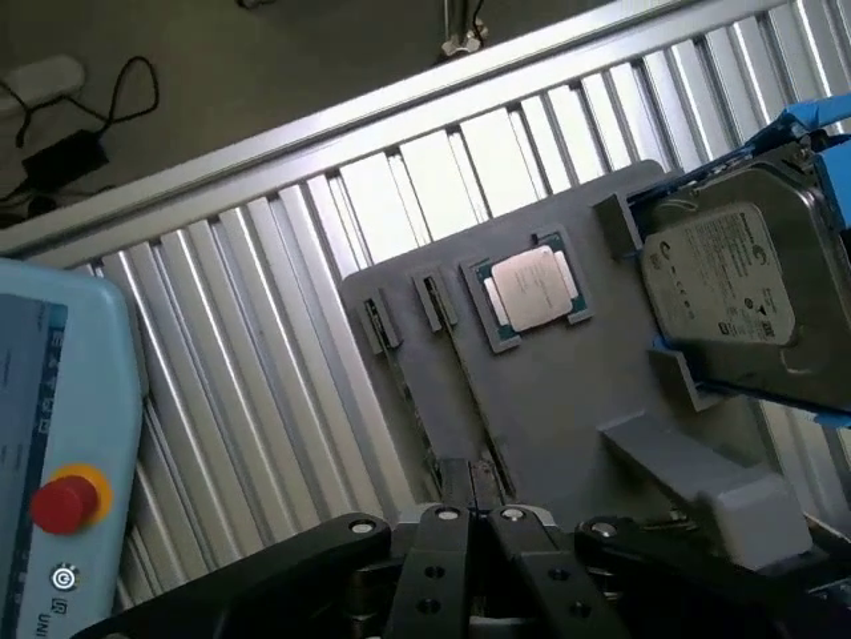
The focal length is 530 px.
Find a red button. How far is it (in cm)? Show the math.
Position in the image: (63, 502)
Edge pixels: (46, 486), (83, 523)
Apparent size = sqrt((83 - 46)**2 + (523 - 486)**2) = 52 px
Physical size ~ 2.8 cm
Depth = focal length * physical size / apparent size = 530 * 2.8 / 52 = 28.5 cm
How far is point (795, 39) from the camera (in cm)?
32.1
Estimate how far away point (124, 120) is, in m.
1.175
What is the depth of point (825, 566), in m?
0.307
